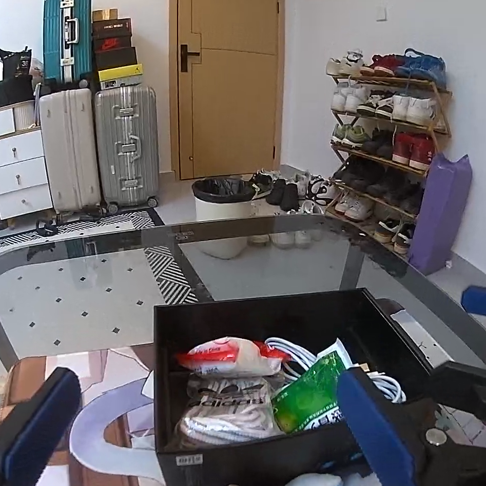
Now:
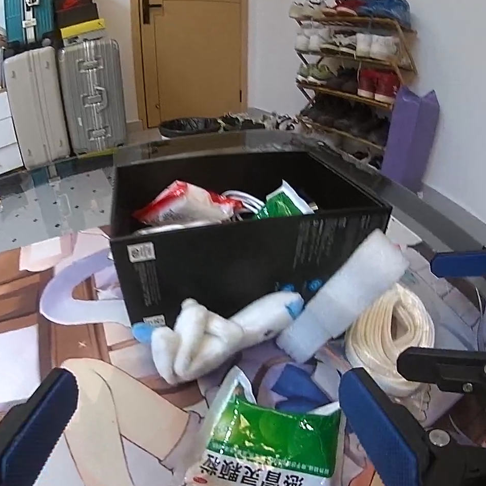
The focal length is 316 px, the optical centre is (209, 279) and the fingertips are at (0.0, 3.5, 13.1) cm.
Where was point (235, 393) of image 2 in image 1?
out of view
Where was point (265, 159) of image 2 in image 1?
[316, 299]
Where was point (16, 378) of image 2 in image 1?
out of view
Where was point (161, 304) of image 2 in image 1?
[202, 484]
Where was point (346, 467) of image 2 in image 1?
out of view
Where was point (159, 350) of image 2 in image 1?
out of view
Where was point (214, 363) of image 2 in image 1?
out of view
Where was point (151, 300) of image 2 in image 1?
[193, 483]
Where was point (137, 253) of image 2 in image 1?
[185, 460]
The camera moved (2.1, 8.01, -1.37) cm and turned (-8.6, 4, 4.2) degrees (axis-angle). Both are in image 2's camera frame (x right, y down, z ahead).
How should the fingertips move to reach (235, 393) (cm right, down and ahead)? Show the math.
Match in image 1: out of view, so can't triangulate
Estimated depth: about 14.9 cm
Right of the camera: about 1.3 cm
Down from the camera: about 5.7 cm
Offset = (right, down, depth) - fingertips = (1.3, 5.7, 14.9) - (0.0, 3.5, 13.1) = (1.3, 2.2, 1.8) cm
Between the fingers? no
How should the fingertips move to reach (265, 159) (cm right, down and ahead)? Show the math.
Match in image 1: (316, 299)
Lens distortion: too large to triangulate
Estimated depth: about 26.2 cm
Right of the camera: about 4.9 cm
Down from the camera: about -10.6 cm
Offset = (right, down, depth) - fingertips = (4.9, -10.6, 26.2) - (0.0, 3.5, 13.1) = (4.9, -14.1, 13.1) cm
Between the fingers? no
